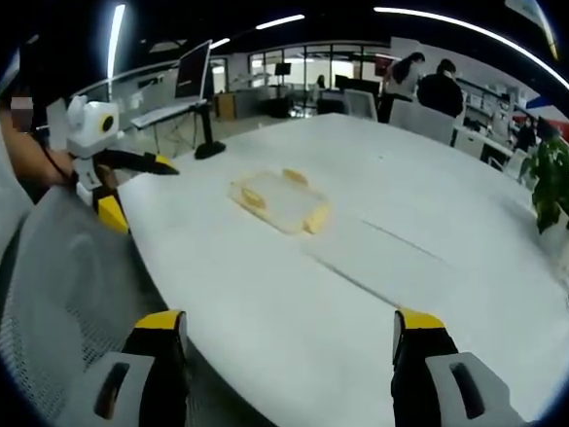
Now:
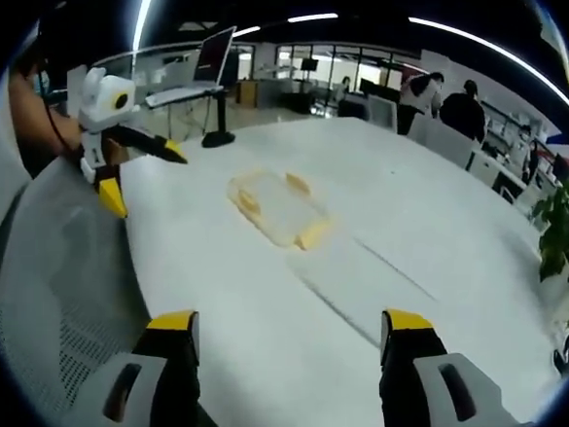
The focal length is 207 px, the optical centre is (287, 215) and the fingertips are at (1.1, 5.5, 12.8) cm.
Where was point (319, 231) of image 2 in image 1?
[323, 216]
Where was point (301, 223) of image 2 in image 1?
[305, 211]
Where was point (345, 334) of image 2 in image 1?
[365, 301]
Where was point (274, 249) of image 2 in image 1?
[284, 237]
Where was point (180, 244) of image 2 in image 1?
[191, 246]
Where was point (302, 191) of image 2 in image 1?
[301, 183]
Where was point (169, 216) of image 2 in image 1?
[174, 223]
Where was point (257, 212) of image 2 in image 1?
[262, 207]
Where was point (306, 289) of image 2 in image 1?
[321, 267]
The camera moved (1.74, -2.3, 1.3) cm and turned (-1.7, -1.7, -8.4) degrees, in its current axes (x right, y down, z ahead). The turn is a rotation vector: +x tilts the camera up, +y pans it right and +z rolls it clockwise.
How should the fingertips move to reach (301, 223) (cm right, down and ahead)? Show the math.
Same point in image 1: (305, 211)
Lens distortion: small
With the camera's turn undone = (305, 211) rotated by (1.7, 1.7, 8.4) degrees = (312, 208)
Parallax in y = 208 - 223 = -15 px
Pixels from centre = 208 - 215 = -7 px
Depth = (focal length * move down - pixels from centre * move ahead) / parallax = (207 * (-2.3) - (-7) * 1.3) / (-15) = (-476.1 - (-9.1)) / (-15) = -467 / (-15) = 31.1 cm
Right of the camera = (x - centre x) * depth / focal length = (301 - 287) * 31.1 / 207 = 2.1 cm
Down from the camera = (y - centre y) * depth / focal length = (223 - 215) * 31.1 / 207 = 1.2 cm
From the fingertips = (right, down, depth) - fingertips = (2.1, 1.2, 31.1) - (1.1, 5.5, 12.8) = (1.0, -4.3, 18.3) cm
Between the fingers? no
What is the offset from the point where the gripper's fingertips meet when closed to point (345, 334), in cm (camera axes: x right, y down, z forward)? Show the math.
Same point in image 1: (365, 301)
Lens distortion: too large to triangulate
Depth by eye: about 18.0 cm
Right of the camera: about 5.9 cm
Down from the camera: about 12.1 cm
From the fingertips = (right, down, depth) - fingertips = (5.9, 12.1, 18.0) - (1.1, 5.5, 12.8) = (4.8, 6.6, 5.2) cm
Between the fingers? no
